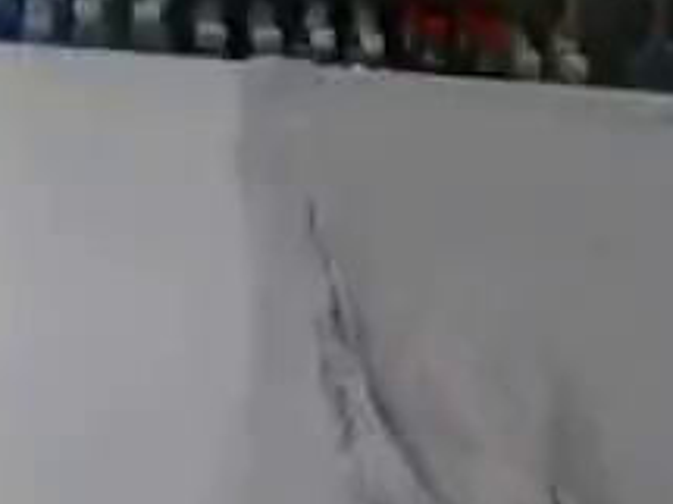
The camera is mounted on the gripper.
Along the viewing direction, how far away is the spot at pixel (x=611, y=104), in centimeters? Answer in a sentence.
It's about 64 cm away.
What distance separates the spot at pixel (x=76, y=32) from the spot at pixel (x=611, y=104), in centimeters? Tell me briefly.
Just about 90 cm.
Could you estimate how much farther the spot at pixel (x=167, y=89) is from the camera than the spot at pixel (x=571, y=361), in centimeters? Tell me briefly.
Just about 23 cm.
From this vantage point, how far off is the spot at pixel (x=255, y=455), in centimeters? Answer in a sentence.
I'd estimate 32 cm.
